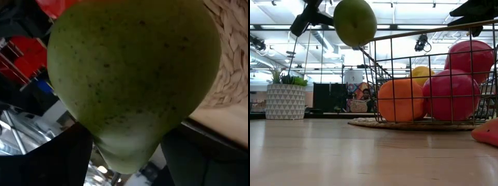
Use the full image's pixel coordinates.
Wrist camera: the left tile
Distance, please: fingertips to the pear at column 133, row 77. Tell me briefly.
Answer:
The distance from the fingertips to the pear at column 133, row 77 is 53 mm.
